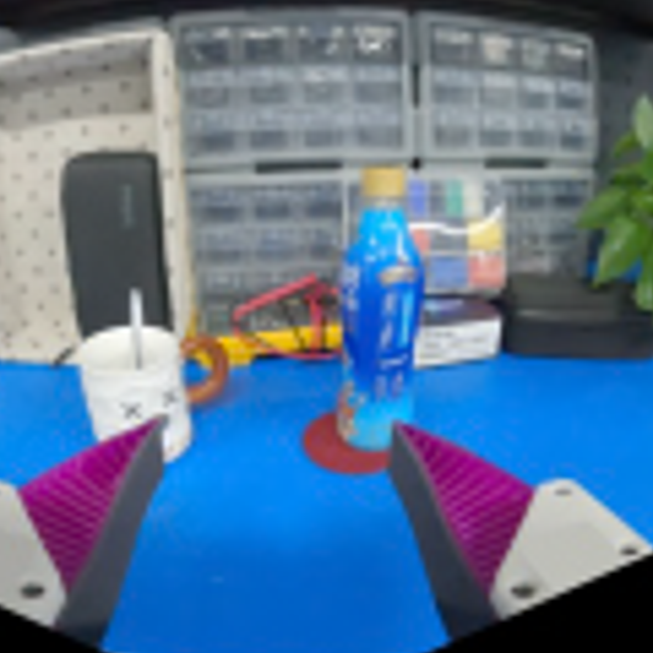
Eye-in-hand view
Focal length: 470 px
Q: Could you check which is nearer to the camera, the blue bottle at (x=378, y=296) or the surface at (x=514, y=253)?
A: The blue bottle at (x=378, y=296).
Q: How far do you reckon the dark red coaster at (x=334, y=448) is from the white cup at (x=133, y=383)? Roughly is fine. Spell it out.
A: One hundred seventy millimetres.
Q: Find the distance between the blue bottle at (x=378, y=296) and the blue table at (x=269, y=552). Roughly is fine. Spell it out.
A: One hundred eighty-eight millimetres.
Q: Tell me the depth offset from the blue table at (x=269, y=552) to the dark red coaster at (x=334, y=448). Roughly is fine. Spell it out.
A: Ninety-seven millimetres.
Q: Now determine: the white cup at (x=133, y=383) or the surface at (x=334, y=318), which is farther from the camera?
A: The surface at (x=334, y=318).
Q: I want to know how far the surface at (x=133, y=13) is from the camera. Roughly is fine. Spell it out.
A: Five hundred fifty millimetres.
